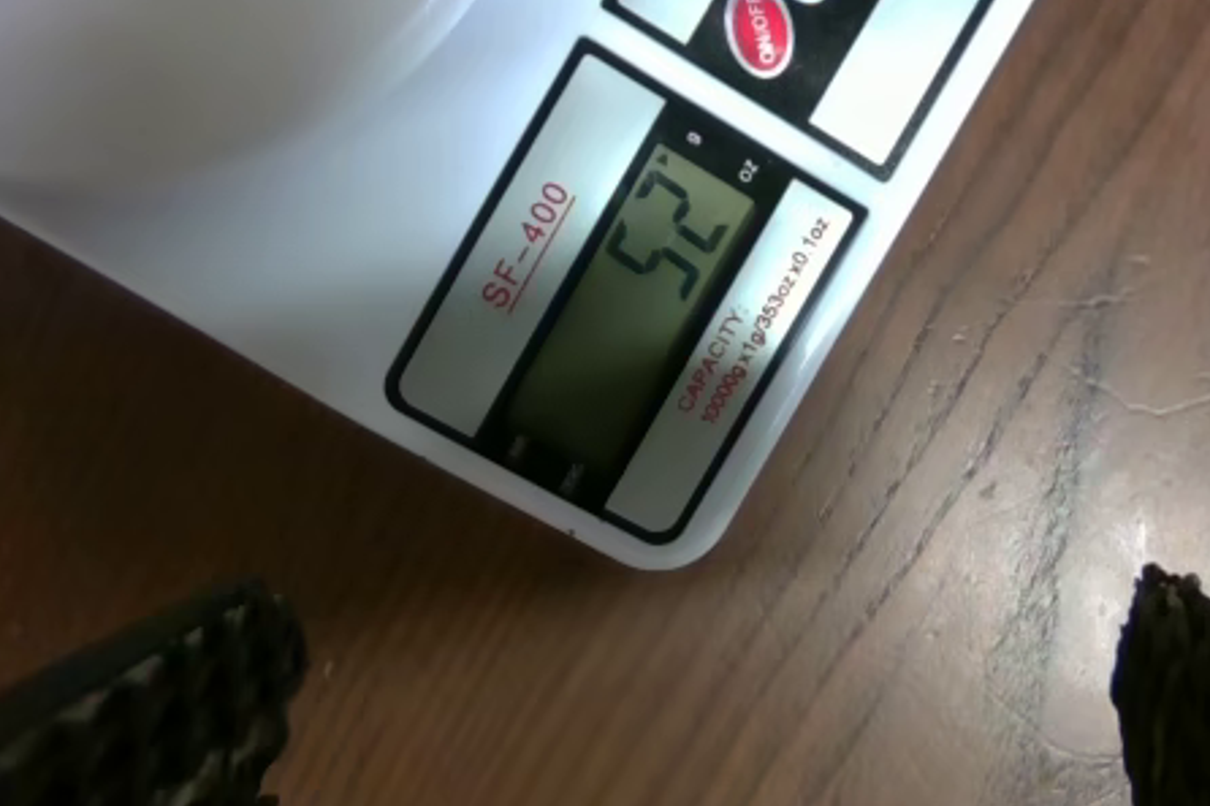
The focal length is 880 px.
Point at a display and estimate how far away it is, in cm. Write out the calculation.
Position in the image: (587, 392)
Opposite edges: (557, 451), (707, 174)
Apparent size = √((707 - 557)² + (451 - 174)²) = 315 px
Real size ≈ 5.3 cm
Distance = focal length · real size / apparent size = 880 · 5.3 / 315 = 14.8 cm
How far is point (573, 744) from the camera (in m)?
0.169
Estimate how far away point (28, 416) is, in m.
0.167
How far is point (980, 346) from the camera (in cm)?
16.7
